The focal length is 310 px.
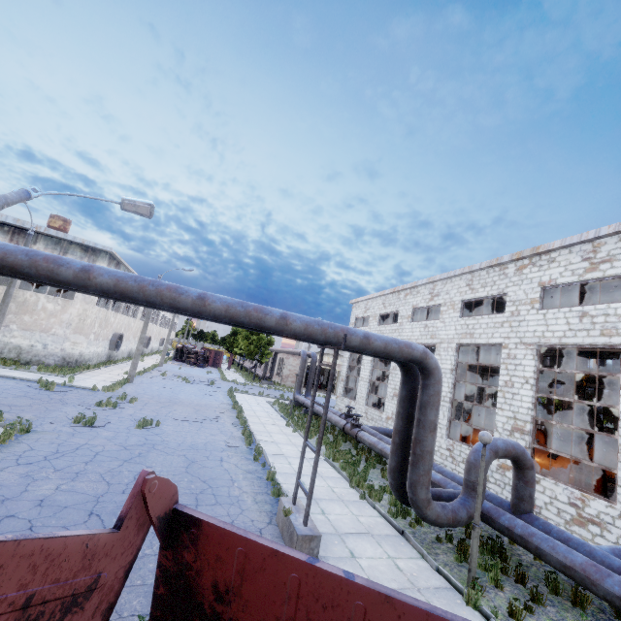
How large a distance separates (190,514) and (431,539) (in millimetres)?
9253

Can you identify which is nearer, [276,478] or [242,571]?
[242,571]

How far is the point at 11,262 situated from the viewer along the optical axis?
18.8ft

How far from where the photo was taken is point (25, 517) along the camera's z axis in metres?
6.50

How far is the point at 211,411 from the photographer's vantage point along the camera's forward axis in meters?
20.0

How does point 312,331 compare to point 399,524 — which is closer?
point 312,331

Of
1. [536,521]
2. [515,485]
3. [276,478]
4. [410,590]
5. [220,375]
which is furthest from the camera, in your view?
[220,375]

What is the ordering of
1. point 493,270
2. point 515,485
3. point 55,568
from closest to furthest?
point 55,568 → point 515,485 → point 493,270

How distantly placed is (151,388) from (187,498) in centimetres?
1776

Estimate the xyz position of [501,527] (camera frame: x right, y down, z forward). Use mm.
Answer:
(5186, 5899, 8445)

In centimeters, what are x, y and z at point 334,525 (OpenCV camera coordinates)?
(67, 604, 872)

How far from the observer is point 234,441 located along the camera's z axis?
48.4ft

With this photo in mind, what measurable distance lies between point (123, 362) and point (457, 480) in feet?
123

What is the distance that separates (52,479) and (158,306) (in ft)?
19.6

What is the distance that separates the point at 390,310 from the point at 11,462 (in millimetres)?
22327

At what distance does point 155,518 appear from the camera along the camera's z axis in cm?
254

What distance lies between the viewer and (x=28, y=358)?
23219 millimetres

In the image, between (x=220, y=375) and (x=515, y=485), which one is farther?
(x=220, y=375)

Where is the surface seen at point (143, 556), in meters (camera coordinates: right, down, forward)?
(-3.27, 4.80, 6.06)

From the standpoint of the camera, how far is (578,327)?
1188 centimetres

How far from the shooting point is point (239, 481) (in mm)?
10344

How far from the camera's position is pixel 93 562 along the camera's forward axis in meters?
2.09

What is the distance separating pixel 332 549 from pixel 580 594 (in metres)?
5.82
